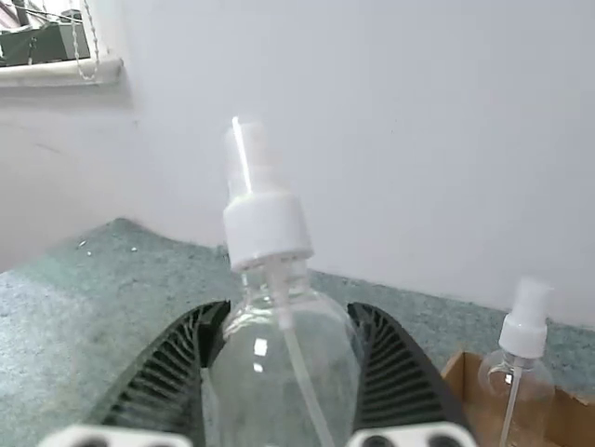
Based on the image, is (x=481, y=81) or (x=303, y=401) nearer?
(x=303, y=401)

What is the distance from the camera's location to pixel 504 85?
0.37 metres

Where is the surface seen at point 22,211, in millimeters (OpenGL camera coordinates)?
(-601, 27, -893)

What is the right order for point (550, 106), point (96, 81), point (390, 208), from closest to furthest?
point (550, 106)
point (390, 208)
point (96, 81)

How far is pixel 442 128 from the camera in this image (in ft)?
1.35

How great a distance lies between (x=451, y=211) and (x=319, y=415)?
377 millimetres

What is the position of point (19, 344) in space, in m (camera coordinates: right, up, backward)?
(-0.317, -0.133, -0.465)

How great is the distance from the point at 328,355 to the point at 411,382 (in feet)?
0.07

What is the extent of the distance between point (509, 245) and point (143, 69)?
1.655 ft

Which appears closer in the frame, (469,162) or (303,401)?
(303,401)

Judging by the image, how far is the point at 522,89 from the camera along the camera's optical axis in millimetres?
367

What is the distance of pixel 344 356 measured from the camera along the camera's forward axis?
10.6 centimetres

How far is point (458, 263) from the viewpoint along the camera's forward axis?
0.46 metres

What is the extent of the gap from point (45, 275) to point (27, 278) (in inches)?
0.93

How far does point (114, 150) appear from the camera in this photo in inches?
26.17

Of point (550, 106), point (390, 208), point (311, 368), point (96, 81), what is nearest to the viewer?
point (311, 368)

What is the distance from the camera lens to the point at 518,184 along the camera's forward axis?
15.77 inches

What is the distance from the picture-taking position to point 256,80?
19.31 inches

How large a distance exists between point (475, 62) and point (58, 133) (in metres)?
0.67

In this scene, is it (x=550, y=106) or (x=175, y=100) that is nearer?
(x=550, y=106)

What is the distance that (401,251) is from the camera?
0.49 m

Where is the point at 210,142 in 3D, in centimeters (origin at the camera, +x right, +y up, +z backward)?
(-12.8, 11.0, -56.3)

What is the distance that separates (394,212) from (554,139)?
169mm
